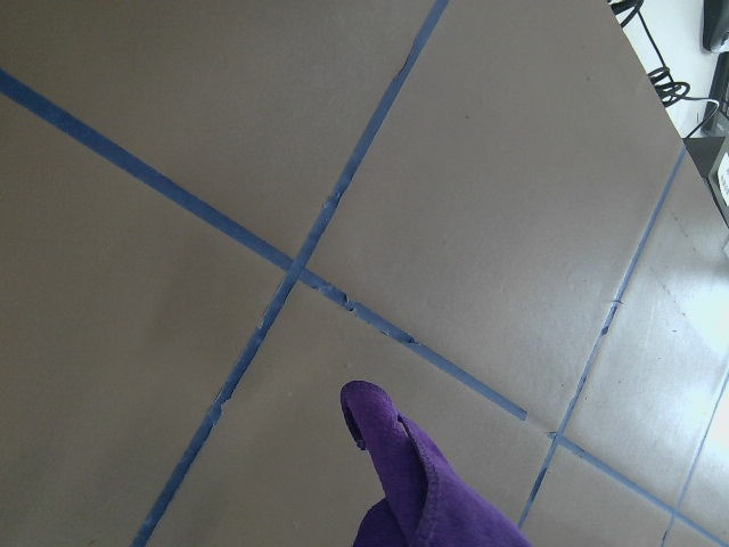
Input: Which is at less depth: the surface at (439, 56) or the surface at (607, 508)?
Output: the surface at (439, 56)
Input: how far between the surface at (607, 508) and the surface at (537, 221)
In cm, please.
Output: 42.5 cm
Input: Does the surface at (224, 269) lie beyond 20 cm of the camera? (yes/no)
Output: yes
Input: So which is further, the surface at (635, 145) or the surface at (537, 221)?
Output: the surface at (635, 145)
Input: Looking at this photo, what's the depth of the surface at (703, 394)? In cm, please.
Output: 82.4 cm
Input: How far is the surface at (48, 351) from me, looking through this camera? In cm, please.
Output: 28.6 cm
